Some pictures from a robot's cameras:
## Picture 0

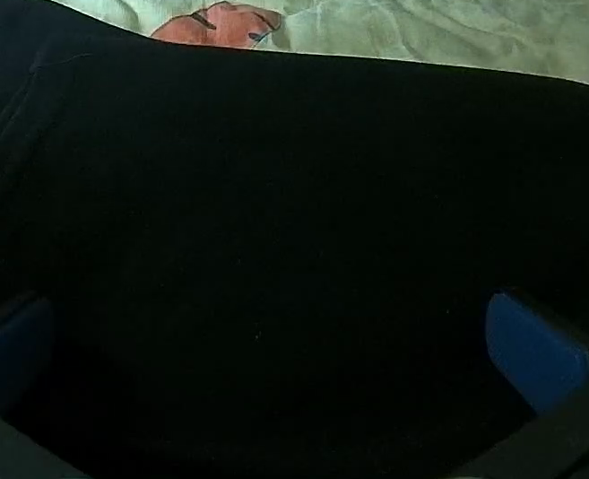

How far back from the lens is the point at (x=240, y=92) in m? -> 0.179 m
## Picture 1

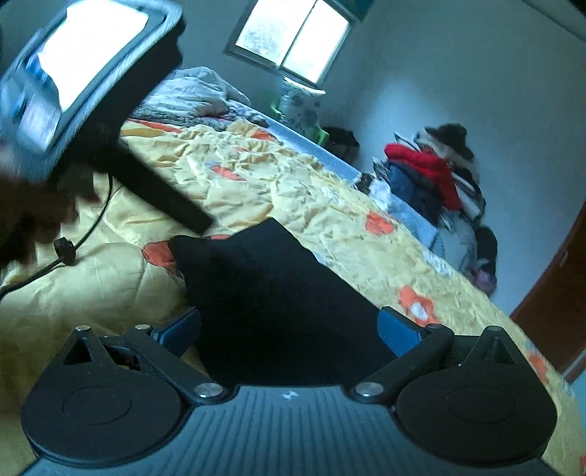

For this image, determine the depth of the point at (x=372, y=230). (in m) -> 0.611 m
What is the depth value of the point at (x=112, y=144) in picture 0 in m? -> 0.169 m
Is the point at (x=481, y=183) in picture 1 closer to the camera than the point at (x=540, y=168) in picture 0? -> No
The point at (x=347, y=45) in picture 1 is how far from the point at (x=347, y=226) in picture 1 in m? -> 2.619 m
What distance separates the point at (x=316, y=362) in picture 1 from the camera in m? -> 0.209 m
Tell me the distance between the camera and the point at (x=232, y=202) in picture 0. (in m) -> 0.159 m
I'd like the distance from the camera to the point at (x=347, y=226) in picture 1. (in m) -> 0.533 m
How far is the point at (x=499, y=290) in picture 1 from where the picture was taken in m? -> 1.806 m
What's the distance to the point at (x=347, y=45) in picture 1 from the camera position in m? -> 2.177 m
